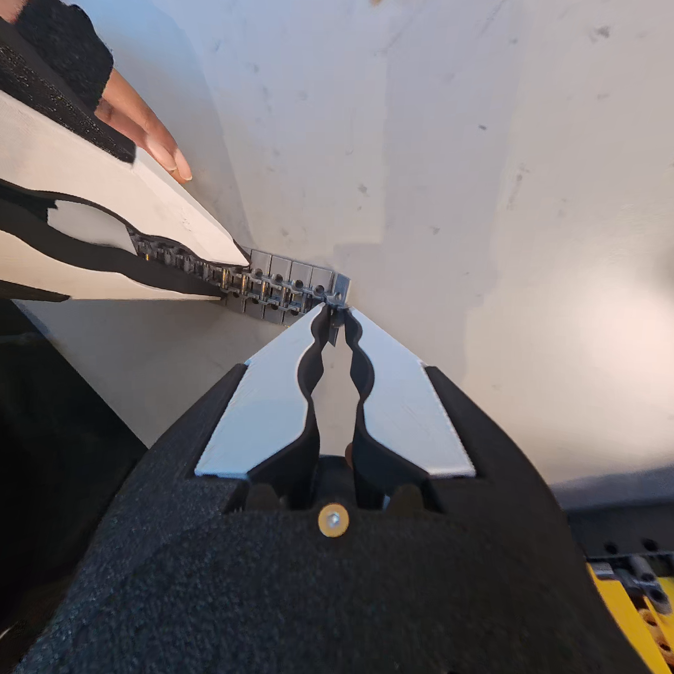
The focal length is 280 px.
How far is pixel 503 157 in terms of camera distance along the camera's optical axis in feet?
0.390

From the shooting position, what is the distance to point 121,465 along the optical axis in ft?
0.796

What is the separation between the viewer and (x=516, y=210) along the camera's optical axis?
4.93 inches

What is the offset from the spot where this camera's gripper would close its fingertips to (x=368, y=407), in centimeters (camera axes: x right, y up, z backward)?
(0.9, -3.4, 7.3)

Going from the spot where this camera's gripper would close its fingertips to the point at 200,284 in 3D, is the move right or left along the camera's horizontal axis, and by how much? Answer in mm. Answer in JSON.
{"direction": "left", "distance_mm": 74}

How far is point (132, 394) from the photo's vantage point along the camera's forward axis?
21.9 cm

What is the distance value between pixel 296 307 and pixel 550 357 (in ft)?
0.446

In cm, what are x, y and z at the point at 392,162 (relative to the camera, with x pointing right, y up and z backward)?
(2.5, 7.9, -12.8)

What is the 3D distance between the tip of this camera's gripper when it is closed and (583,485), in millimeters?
181

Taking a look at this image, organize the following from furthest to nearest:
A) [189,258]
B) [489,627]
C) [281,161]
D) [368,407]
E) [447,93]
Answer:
[189,258] > [281,161] > [447,93] > [368,407] > [489,627]

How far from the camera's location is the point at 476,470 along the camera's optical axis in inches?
2.52

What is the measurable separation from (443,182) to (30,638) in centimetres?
37.9

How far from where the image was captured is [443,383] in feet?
0.288

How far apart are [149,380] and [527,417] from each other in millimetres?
253

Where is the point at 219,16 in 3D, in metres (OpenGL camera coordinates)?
(-0.050, 0.137, -0.120)

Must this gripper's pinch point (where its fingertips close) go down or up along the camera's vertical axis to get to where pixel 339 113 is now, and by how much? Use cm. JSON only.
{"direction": "up", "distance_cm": 8.4}

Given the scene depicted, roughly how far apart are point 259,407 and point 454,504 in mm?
52

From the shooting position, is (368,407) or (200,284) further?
(200,284)

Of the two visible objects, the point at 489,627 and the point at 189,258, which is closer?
the point at 489,627

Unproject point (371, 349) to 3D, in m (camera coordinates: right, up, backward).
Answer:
(0.013, -0.004, -0.102)

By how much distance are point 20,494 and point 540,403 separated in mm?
330

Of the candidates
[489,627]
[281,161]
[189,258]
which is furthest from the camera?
[189,258]

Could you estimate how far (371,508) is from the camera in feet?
0.590

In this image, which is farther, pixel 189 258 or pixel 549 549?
pixel 189 258

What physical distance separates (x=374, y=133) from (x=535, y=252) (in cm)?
9.0

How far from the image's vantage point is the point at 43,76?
0.075 metres

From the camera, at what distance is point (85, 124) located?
0.277ft
